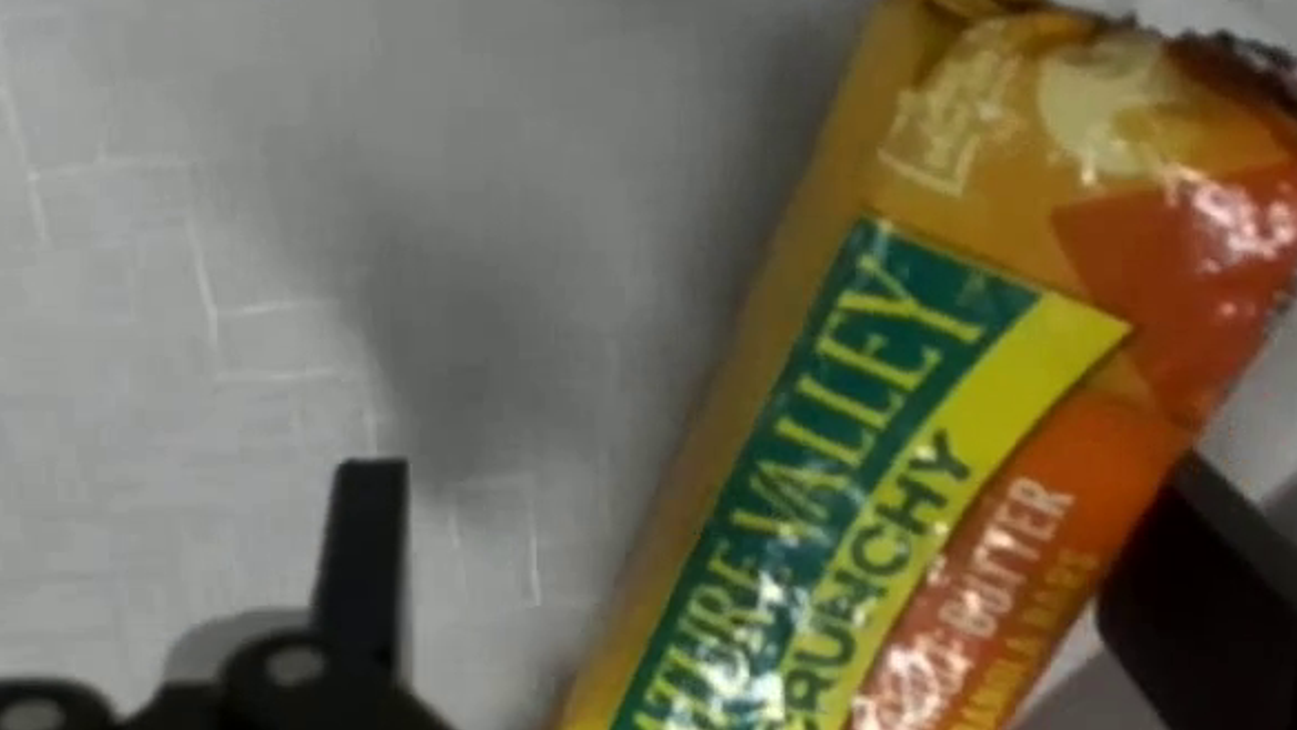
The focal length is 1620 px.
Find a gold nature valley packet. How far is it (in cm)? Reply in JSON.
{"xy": [1074, 200], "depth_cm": 13.1}
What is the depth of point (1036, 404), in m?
0.137
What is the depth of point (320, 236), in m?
0.169
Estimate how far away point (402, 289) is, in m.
0.171
